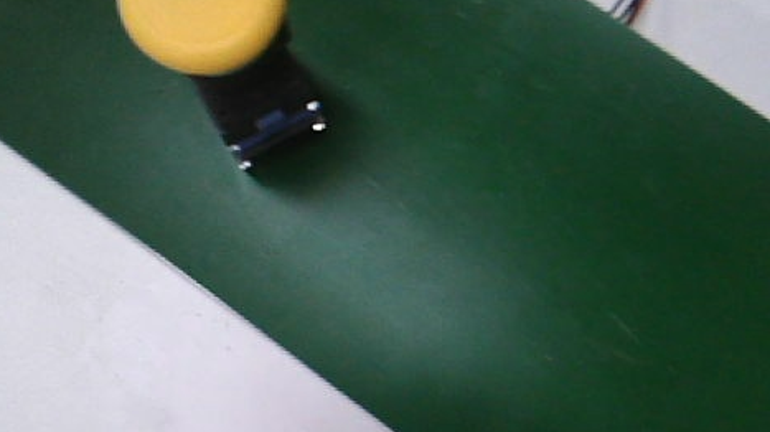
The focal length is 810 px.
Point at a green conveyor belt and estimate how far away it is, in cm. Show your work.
Location: (554, 256)
Edge pixels: (321, 371), (592, 8)
Size in pixels = √((592 − 321)² + (371 − 8)²) = 453 px
Real size ≈ 14.4 cm
Depth = focal length × real size / size in pixels = 810 × 14.4 / 453 = 25.7 cm
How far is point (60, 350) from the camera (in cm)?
31.6
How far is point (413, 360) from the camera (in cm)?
24.9
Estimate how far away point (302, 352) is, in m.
0.249
